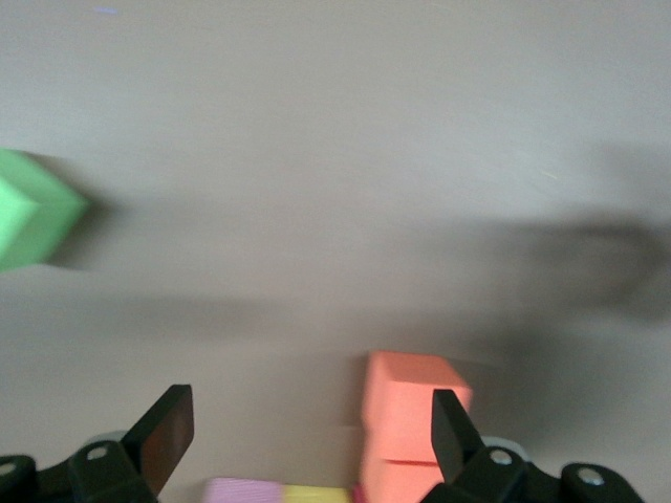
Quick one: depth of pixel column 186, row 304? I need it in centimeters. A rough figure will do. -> 32 cm.
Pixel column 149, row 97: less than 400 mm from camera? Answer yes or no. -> Yes.
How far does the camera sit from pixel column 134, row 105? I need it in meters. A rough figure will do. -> 0.29 m.
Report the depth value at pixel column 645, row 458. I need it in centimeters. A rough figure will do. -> 39 cm.
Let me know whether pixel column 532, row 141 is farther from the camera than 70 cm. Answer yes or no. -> No.
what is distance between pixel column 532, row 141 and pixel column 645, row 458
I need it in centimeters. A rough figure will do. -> 32 cm.
